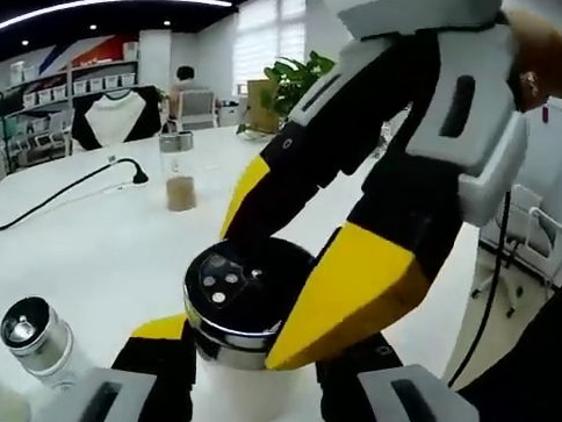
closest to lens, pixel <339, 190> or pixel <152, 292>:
pixel <152, 292>
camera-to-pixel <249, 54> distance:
334.3 cm
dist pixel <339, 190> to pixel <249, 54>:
382.3 cm
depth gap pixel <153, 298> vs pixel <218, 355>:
12.8 cm
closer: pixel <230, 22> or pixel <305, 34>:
pixel <305, 34>
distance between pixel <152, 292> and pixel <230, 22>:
482.7 cm
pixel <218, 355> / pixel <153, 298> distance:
16.7 cm
